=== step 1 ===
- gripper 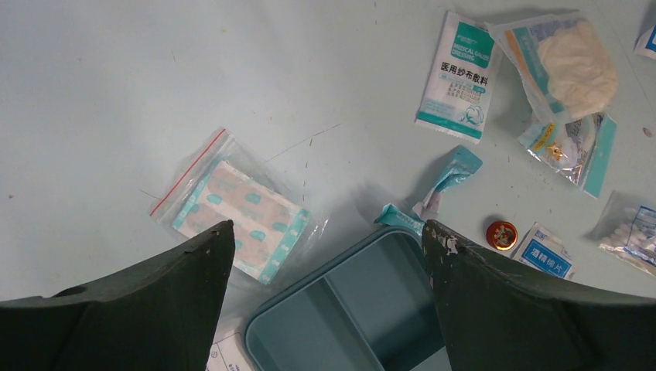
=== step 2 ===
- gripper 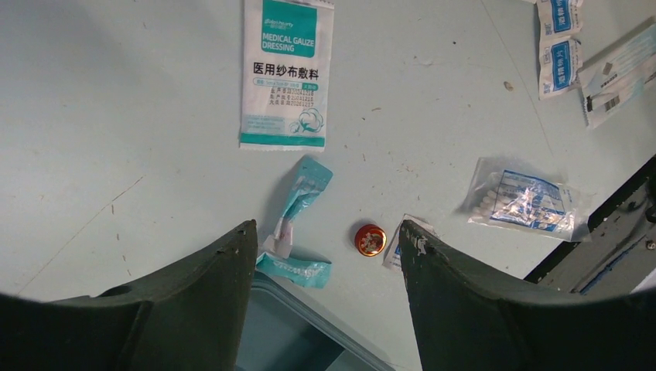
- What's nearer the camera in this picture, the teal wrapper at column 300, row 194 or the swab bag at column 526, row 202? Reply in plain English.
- Of the teal wrapper at column 300, row 194 and the swab bag at column 526, row 202, the lower depth value goes to the teal wrapper.
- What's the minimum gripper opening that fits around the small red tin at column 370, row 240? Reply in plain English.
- The small red tin at column 370, row 240 is approximately 2.6 cm in width.
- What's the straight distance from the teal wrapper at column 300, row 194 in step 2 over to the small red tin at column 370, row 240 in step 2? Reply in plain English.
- The distance separating the teal wrapper at column 300, row 194 in step 2 and the small red tin at column 370, row 240 in step 2 is roughly 7.2 cm.
